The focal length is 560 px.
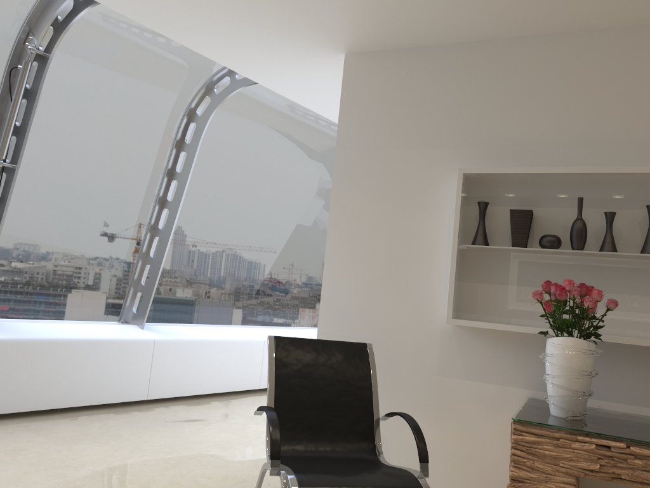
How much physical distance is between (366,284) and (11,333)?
2.93 meters

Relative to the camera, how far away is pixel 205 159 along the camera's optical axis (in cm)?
590

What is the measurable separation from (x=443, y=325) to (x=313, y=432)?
1040 mm

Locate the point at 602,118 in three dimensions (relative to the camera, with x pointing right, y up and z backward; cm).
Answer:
(158, 71, -320)

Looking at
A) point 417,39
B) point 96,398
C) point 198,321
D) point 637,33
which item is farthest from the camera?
point 198,321

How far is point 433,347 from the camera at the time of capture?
3.44 m

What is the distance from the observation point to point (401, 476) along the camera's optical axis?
2.50 meters

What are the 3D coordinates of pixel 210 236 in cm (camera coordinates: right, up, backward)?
(-127, 8, -626)

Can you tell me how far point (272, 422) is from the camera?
2551 mm

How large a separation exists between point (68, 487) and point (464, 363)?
2369mm

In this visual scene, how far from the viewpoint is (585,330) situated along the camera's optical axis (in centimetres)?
260

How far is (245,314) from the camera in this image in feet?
23.1

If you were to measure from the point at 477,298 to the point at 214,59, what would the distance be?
2.64m

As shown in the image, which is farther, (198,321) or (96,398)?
(198,321)

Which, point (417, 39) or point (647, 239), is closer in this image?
point (647, 239)

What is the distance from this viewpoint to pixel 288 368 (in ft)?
10.1

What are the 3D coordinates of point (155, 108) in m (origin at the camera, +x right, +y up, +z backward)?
(-1.59, 1.27, -5.28)

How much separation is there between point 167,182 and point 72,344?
5.82 ft

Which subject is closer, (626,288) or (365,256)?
(626,288)

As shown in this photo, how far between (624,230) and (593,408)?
96 centimetres

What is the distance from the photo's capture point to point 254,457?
4.06 meters

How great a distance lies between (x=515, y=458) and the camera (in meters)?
2.45

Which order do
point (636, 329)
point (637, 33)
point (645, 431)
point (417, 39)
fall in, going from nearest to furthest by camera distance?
point (645, 431)
point (636, 329)
point (637, 33)
point (417, 39)
